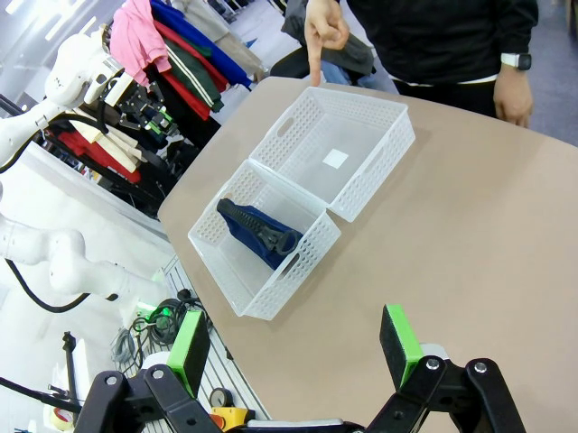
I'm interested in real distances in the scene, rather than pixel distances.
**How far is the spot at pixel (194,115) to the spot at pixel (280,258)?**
approx 65.4 in

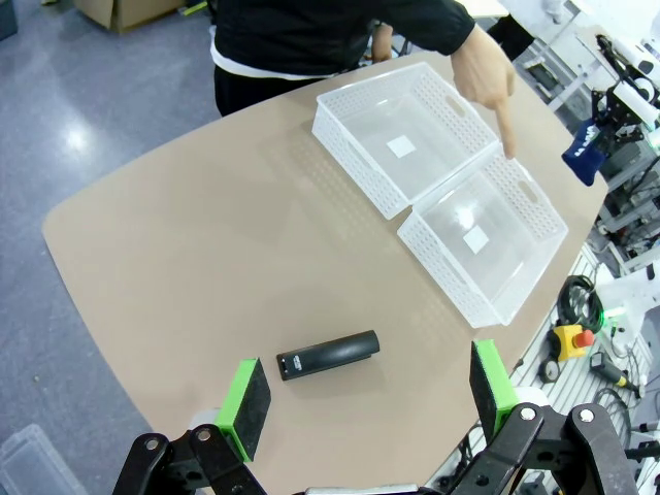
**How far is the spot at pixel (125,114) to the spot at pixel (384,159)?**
approx 57.7 in

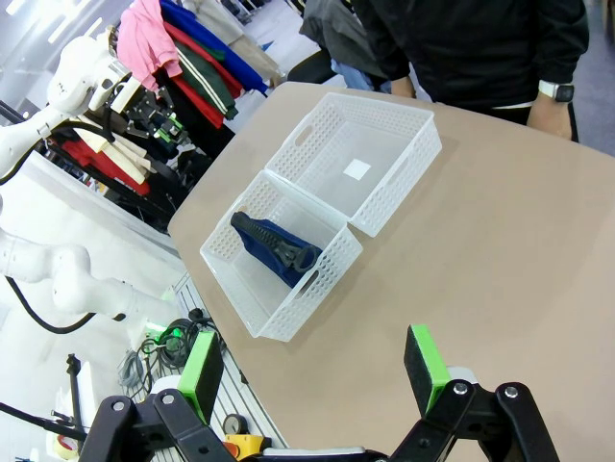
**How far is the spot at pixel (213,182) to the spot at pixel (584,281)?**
approx 36.3 in

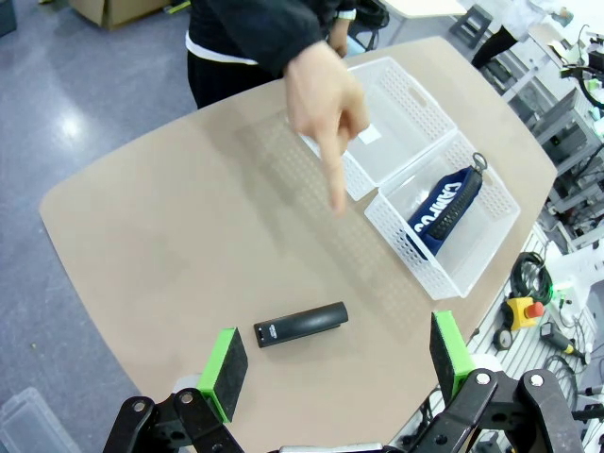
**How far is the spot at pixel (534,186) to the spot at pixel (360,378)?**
approx 29.0 in

